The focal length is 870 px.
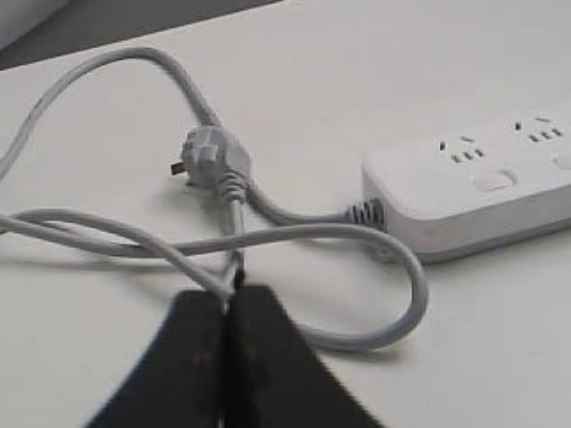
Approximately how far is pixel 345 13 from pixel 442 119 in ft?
0.61

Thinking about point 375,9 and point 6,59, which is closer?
point 375,9

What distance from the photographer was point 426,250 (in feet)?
1.37

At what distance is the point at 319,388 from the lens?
9.1cm

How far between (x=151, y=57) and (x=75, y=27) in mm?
329

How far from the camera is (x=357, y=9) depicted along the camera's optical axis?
0.69 m

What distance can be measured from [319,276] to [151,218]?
0.11 metres

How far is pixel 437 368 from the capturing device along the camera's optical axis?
37.3 centimetres

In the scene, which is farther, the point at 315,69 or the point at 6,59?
the point at 6,59

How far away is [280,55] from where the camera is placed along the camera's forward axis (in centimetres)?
63.7

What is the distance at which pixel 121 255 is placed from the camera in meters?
0.46

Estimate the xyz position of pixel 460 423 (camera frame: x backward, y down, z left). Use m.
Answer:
(-0.350, 0.080, -0.067)

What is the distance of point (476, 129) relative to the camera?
0.46 meters

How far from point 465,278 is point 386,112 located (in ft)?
0.56

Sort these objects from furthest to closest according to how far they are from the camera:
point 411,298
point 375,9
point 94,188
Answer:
point 375,9 > point 94,188 > point 411,298

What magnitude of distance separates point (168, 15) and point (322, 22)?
1.187 ft

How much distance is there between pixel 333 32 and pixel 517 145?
256 millimetres

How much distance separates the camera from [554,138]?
1.452ft

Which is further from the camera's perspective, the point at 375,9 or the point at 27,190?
the point at 375,9

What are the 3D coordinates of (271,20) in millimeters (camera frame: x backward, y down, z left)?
(-694, -156, 11)

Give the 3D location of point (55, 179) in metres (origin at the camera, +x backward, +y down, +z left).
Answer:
(-0.532, -0.021, 0.143)

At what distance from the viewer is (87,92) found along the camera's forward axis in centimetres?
62.4

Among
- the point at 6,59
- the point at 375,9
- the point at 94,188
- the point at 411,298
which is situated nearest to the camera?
the point at 411,298
